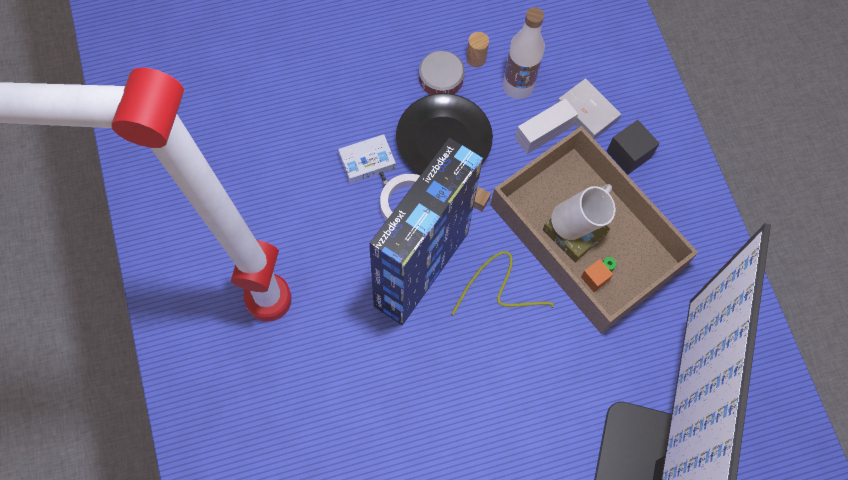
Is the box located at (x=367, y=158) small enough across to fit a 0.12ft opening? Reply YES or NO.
NO.
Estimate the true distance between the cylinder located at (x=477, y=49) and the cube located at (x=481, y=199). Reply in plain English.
Close to 0.9ft.
